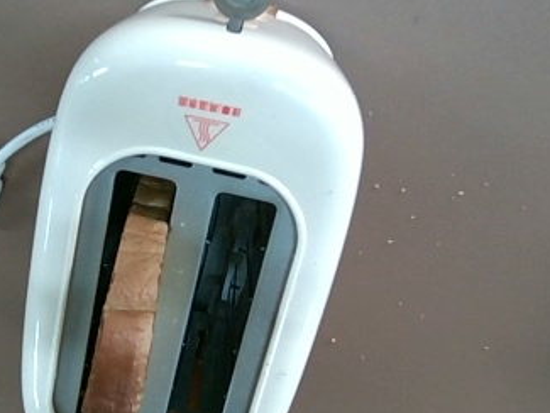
How far back from the lens is the spot at 503,171? Measure in cm. A rough figure will do.
roughly 44 centimetres
How far back from the lens is the spot at 324,180? Measure in cm. A rough figure will do.
roughly 26 centimetres
How far back from the lens is the spot at 151,222? Measure in cm. A rough figure will do.
roughly 27 centimetres
How far back from the lens is the spot at 307,376? Measure in cm. A rough figure will do.
roughly 49 centimetres
How far back from the lens is the spot at 207,139? Measure in cm. A rough figure will do.
roughly 25 centimetres
How far back from the lens is the spot at 319,337? Measure in cm. A rough figure will do.
roughly 47 centimetres
